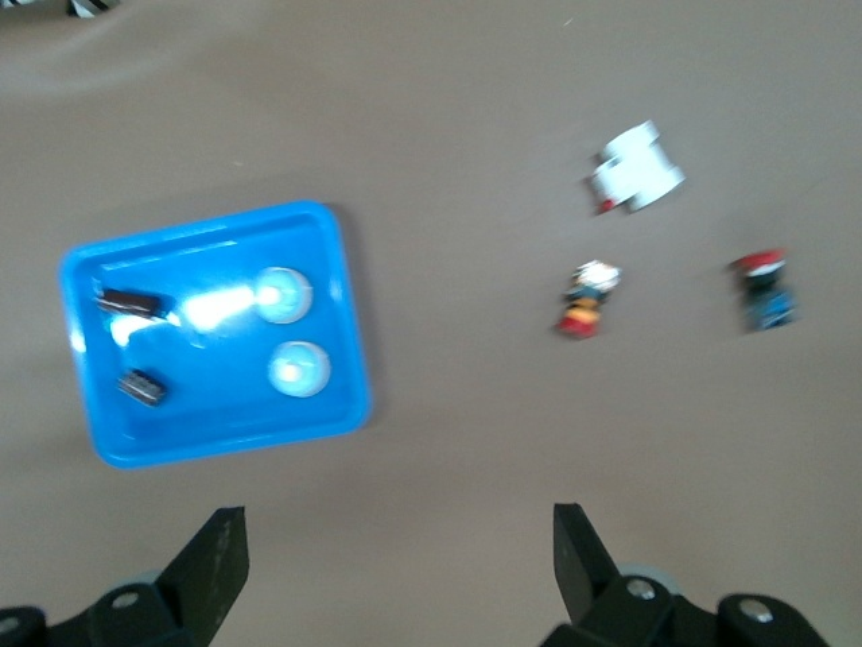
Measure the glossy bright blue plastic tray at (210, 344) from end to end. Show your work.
Physical size ≈ 33.5 cm
Endpoints: (76, 363), (354, 311)
Size in the image = √((354 − 76)² + (363 − 311)²) = 283 px
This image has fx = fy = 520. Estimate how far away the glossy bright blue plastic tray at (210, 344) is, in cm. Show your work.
Distance from the camera = focal length × physical size / size in the image = 520 × 33.5 / 283 = 61.6 cm
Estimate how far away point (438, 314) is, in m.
0.600
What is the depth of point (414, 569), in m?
0.619
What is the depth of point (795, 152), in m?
0.562
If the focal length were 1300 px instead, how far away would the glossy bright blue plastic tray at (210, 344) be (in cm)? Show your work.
Distance from the camera = focal length × physical size / size in the image = 1300 × 33.5 / 283 = 153.9 cm
